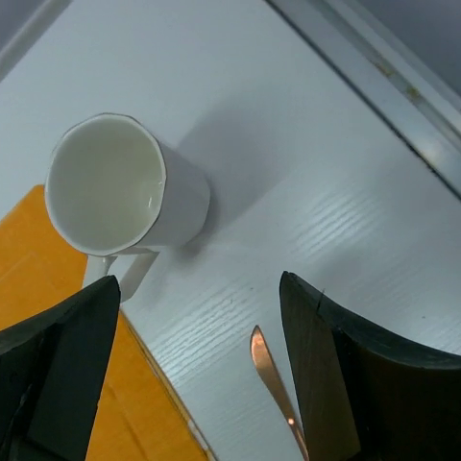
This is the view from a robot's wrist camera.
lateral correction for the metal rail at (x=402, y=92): right
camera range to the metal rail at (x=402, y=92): 29cm
